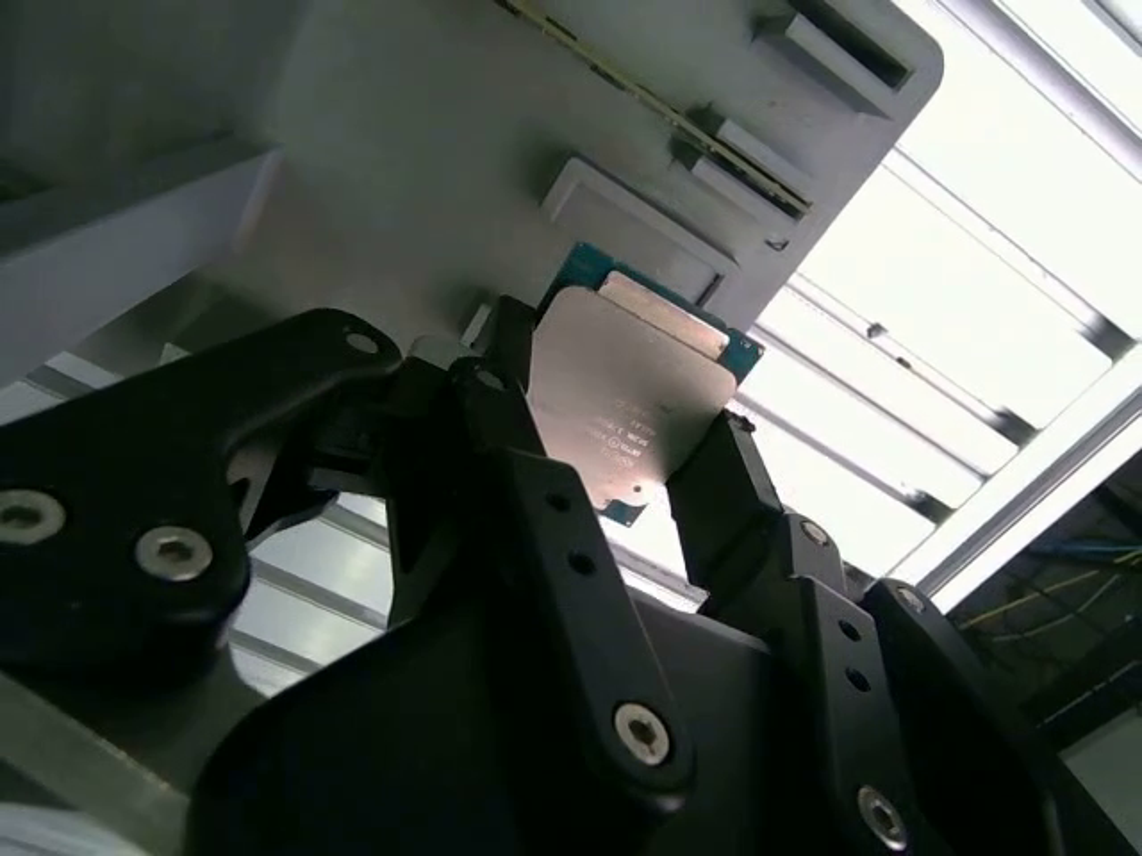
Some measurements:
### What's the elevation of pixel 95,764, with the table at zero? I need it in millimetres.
Around 173 mm

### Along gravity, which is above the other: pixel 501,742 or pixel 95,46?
Pixel 501,742

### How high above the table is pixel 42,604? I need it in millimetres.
Around 166 mm

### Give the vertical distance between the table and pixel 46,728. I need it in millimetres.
Around 171 mm

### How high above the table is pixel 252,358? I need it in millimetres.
Around 123 mm

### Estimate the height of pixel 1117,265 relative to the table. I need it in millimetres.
Around 0 mm

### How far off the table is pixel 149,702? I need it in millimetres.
Around 167 mm

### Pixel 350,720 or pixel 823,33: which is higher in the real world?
Pixel 350,720

